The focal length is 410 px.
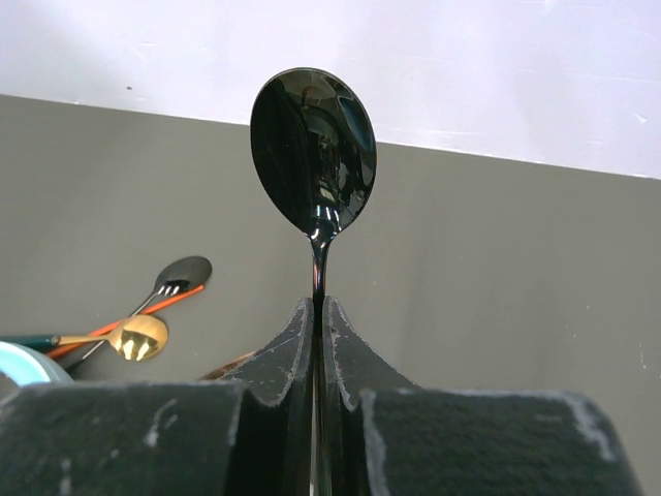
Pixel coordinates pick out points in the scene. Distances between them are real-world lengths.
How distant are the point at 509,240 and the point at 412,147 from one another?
143 mm

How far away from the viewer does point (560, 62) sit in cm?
31.9

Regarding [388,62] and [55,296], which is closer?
[388,62]

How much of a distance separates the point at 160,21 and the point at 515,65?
1.094ft

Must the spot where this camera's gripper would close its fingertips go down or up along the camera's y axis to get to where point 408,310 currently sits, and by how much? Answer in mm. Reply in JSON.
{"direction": "down", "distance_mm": 31}

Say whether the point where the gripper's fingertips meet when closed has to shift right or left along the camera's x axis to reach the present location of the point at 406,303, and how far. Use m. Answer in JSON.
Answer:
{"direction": "right", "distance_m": 0.070}

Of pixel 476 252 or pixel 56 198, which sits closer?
pixel 476 252

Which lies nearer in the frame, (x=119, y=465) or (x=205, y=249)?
(x=119, y=465)

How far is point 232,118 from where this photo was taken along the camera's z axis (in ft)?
1.575

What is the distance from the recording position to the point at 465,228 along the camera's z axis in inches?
14.95

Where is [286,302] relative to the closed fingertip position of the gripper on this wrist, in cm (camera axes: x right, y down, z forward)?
(-3.6, 2.6, 21.7)

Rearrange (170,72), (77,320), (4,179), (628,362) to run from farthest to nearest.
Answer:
(4,179)
(170,72)
(77,320)
(628,362)

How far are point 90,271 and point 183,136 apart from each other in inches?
7.39

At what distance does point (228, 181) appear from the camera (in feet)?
1.451

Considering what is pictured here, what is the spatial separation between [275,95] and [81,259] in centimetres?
39.0

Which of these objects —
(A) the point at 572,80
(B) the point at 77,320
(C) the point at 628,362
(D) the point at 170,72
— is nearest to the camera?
(C) the point at 628,362

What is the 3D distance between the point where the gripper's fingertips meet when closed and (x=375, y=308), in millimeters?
211

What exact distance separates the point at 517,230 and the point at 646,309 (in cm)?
11.6

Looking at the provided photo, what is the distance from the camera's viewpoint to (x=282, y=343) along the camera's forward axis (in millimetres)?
98

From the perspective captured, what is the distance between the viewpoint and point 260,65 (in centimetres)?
40.4

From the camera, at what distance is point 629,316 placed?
1.063 feet

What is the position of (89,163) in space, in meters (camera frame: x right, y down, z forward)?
(-0.290, -0.105, 0.482)

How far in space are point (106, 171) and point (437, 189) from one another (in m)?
0.377

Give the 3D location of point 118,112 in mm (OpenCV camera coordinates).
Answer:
(-276, -181, 521)

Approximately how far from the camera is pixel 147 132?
496mm

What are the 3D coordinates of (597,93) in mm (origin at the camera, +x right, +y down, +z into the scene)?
(222, -131, 332)

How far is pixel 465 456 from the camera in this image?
0.030m
